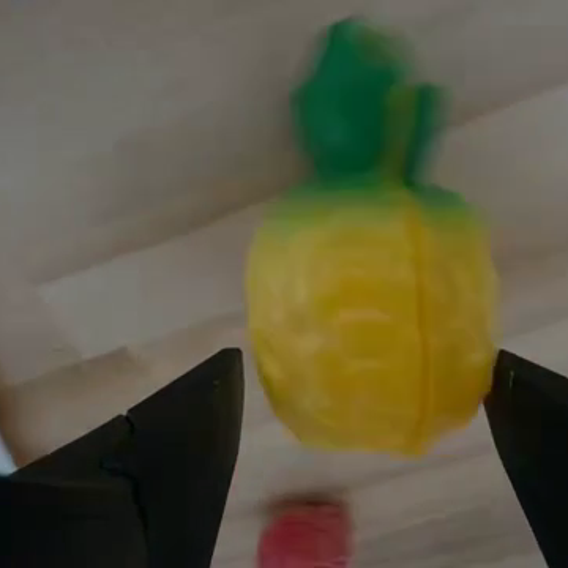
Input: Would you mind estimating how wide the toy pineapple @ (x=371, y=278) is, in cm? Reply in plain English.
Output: The true width of the toy pineapple @ (x=371, y=278) is 4.1 centimeters.
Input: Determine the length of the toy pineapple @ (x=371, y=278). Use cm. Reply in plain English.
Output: At its longest, the toy pineapple @ (x=371, y=278) measures roughly 8.1 centimeters.
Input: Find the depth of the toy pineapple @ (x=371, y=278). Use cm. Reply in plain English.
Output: The toy pineapple @ (x=371, y=278) lies at roughly 8.3 centimeters from the camera.
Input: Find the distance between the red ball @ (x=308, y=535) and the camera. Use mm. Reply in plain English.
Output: Along the camera's viewing axis, the red ball @ (x=308, y=535) is 148 millimeters out.
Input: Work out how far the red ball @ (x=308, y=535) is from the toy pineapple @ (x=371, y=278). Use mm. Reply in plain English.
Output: The direct distance between the red ball @ (x=308, y=535) and the toy pineapple @ (x=371, y=278) works out to 99 millimeters.
